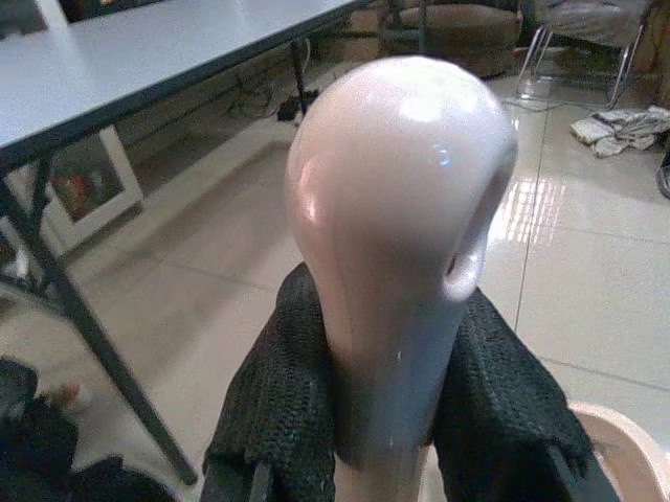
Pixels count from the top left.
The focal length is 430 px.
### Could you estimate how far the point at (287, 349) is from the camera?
Approximately 6.5 cm

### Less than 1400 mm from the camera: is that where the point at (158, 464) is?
Yes

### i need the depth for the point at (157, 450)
Approximately 80.7 cm

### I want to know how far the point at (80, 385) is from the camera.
Approximately 90.1 cm

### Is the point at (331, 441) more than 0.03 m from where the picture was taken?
Yes

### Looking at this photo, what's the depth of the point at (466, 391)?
Approximately 6.6 cm

